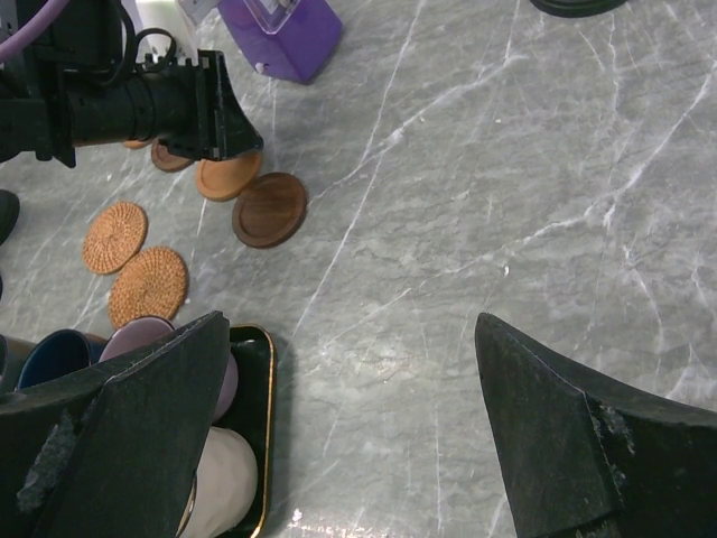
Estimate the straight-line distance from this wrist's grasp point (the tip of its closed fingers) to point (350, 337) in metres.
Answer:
0.250

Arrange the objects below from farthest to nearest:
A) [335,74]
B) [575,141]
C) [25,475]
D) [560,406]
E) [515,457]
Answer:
[335,74]
[575,141]
[515,457]
[560,406]
[25,475]

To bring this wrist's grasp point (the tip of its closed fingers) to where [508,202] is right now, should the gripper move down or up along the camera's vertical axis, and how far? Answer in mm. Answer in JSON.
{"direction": "up", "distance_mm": 76}

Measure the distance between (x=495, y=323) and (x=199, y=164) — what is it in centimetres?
49.5

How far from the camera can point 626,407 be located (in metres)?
0.070

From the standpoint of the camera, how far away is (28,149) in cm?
30.1

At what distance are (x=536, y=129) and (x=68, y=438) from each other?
42.2 centimetres

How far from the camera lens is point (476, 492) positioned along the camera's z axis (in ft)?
1.047

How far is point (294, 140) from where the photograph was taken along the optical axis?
0.503m

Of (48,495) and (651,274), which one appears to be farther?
(651,274)

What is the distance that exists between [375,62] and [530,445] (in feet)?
1.614

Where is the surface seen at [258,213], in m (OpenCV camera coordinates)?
(-0.118, -0.058, 0.475)

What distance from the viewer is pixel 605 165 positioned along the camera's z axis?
0.371 m

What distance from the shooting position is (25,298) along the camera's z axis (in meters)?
0.570

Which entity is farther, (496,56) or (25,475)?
(496,56)

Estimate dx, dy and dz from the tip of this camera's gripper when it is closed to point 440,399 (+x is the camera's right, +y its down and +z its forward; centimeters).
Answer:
(6.4, 8.7, 20.1)

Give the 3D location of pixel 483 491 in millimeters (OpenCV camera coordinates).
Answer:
(85, 163, 318)

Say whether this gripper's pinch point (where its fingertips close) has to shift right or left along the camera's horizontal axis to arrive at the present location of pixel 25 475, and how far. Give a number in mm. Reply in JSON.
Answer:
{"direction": "left", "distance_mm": 43}

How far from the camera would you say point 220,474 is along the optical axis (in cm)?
32.5

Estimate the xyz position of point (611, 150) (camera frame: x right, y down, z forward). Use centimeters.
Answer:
(21.0, -10.0, 37.4)

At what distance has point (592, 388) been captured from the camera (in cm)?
8.1

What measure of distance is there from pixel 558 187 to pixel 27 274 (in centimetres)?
66.3

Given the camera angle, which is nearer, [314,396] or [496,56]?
[314,396]

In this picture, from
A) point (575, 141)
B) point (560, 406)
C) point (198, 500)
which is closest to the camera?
point (560, 406)

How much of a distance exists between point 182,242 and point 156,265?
1.51 inches

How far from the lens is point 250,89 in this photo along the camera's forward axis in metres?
0.561

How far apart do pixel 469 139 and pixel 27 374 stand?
18.30 inches
